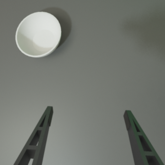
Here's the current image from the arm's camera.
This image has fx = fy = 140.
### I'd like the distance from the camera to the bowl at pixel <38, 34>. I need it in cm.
It's 36.1 cm away.

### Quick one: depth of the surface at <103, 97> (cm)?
31.9 cm or so.

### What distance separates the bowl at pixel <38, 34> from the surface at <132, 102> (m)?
I get 0.277 m.

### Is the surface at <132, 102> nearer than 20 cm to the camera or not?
nope

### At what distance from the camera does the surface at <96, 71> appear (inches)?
The surface at <96, 71> sits about 13.0 in away.

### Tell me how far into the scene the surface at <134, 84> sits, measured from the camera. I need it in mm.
Its depth is about 314 mm.

